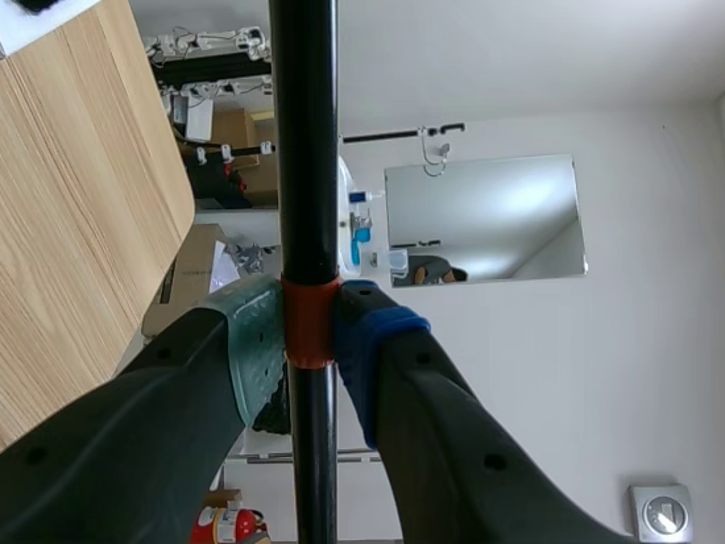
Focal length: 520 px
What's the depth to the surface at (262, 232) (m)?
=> 2.39 m.
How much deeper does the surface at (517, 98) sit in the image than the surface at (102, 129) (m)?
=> By about 2.01 m.
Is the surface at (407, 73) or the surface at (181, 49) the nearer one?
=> The surface at (181, 49) is nearer the lens.
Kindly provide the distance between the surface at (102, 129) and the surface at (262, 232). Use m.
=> Somewhere around 1.93 m.
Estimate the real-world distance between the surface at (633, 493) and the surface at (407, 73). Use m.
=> Around 2.16 m.
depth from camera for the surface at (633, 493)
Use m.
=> About 2.35 m.
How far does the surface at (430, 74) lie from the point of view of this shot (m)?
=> The depth is 2.26 m.
